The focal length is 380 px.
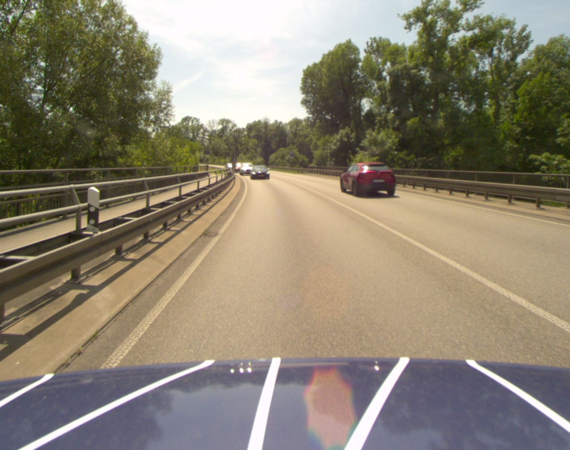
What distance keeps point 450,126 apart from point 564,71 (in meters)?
27.4

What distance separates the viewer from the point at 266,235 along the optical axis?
9.10m

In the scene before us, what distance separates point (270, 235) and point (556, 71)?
2884 inches

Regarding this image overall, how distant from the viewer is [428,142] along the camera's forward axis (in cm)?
5421

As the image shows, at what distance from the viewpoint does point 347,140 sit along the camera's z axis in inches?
2328

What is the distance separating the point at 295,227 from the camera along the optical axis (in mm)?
10309

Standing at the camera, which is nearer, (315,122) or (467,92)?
(467,92)

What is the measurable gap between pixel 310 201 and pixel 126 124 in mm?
10812

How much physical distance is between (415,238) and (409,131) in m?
53.6

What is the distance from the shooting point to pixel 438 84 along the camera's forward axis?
56.7 m

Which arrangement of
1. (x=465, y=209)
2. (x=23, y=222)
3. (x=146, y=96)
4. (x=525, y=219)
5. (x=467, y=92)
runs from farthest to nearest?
1. (x=467, y=92)
2. (x=146, y=96)
3. (x=465, y=209)
4. (x=525, y=219)
5. (x=23, y=222)

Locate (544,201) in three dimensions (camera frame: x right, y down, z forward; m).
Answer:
(7.15, -0.69, 10.60)

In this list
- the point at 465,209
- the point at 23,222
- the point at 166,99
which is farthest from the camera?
the point at 166,99

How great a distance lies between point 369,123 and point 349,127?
465 cm

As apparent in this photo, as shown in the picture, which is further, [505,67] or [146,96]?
[505,67]

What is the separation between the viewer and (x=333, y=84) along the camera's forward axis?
6739 centimetres

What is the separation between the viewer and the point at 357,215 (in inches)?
479

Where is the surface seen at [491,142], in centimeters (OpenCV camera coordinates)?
(2745, -1102, 4974)

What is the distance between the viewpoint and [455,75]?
5261cm

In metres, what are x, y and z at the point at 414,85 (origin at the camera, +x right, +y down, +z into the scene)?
(21.31, -22.98, 60.15)

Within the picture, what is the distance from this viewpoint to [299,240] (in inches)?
335

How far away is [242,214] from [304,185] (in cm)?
1548

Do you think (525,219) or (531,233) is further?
(525,219)
